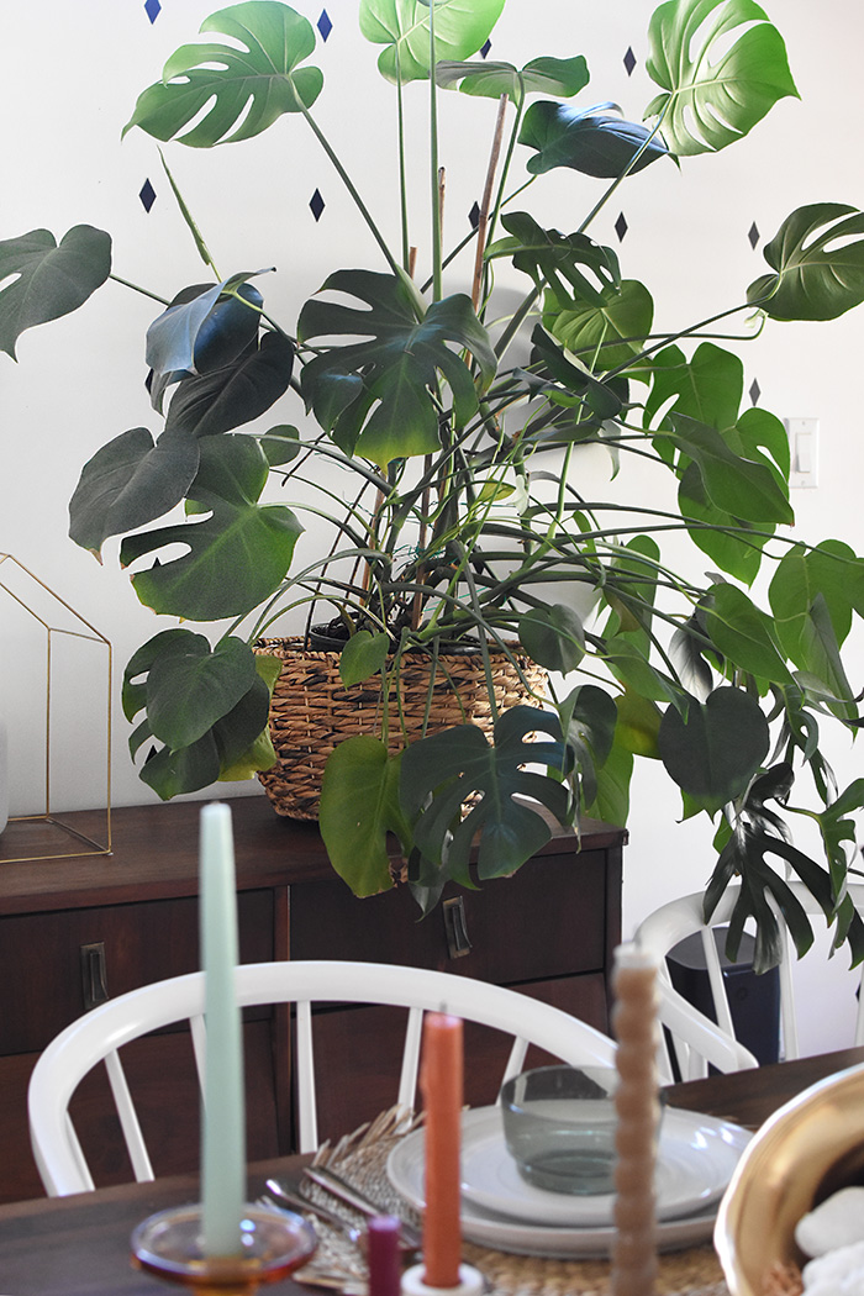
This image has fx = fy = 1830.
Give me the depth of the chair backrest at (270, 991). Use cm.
Depth: 191.9 cm.
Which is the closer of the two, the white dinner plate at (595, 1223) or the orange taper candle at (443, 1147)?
It looks like the orange taper candle is nearer.
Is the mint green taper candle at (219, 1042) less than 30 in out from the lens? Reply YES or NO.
NO
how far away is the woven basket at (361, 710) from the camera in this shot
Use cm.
Looks like 255.4 cm.
